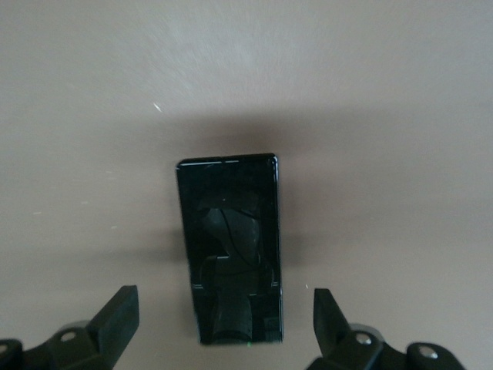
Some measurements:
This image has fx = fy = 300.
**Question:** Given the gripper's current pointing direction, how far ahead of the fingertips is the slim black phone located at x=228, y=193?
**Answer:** 53 mm.

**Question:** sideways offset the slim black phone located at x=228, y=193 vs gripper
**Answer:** Left: 3 mm.

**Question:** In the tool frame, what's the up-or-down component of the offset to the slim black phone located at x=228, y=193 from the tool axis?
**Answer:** Up: 49 mm.

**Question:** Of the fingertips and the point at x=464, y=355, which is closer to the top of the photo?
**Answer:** The fingertips.

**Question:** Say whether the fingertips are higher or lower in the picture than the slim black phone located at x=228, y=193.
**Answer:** Lower.

